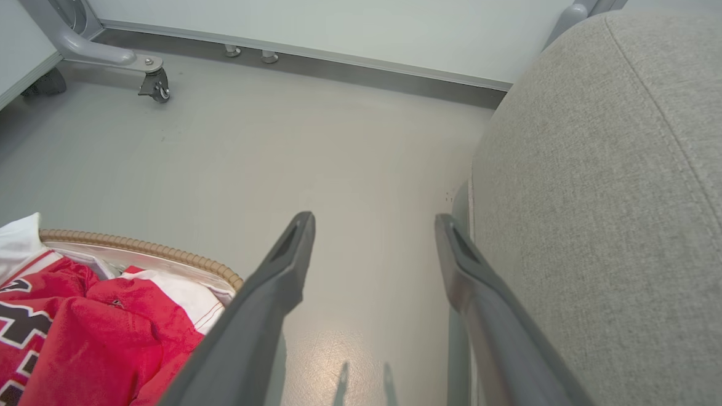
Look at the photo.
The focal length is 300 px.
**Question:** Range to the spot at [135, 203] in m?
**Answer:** around 0.522 metres

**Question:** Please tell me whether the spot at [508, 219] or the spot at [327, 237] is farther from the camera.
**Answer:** the spot at [327, 237]

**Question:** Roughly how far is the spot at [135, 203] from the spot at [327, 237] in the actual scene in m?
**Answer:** around 0.340 metres

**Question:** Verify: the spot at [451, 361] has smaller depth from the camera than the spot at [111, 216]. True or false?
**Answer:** true

